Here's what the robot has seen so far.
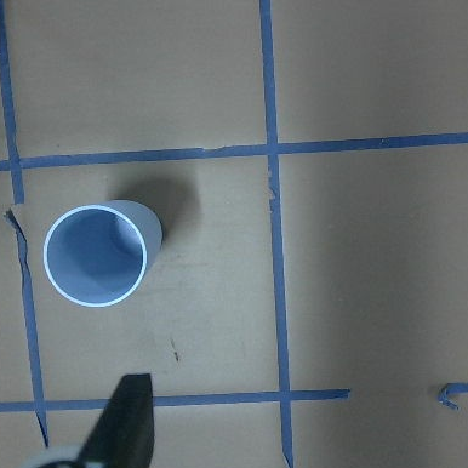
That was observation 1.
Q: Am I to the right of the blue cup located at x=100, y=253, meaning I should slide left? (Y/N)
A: Y
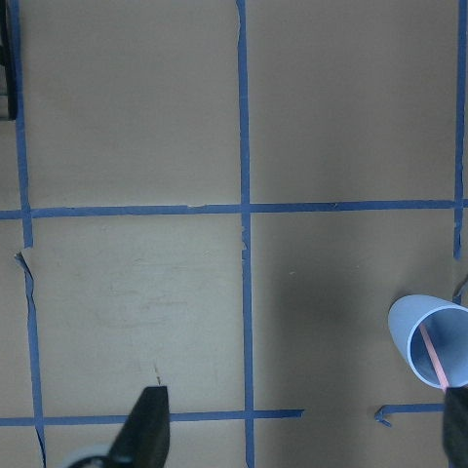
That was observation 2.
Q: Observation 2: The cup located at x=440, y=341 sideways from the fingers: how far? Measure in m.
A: Approximately 0.177m right.
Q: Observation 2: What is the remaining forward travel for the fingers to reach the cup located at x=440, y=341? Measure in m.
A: 0.328m ahead.
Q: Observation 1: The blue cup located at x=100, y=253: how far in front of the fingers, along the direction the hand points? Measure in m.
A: Looks like 0.349m.
